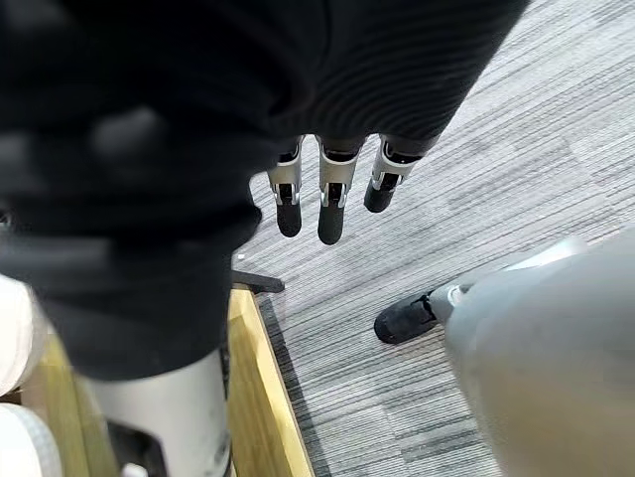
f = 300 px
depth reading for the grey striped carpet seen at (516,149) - 19.7 inches
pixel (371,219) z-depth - 22.2 inches
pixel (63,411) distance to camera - 7.9 inches
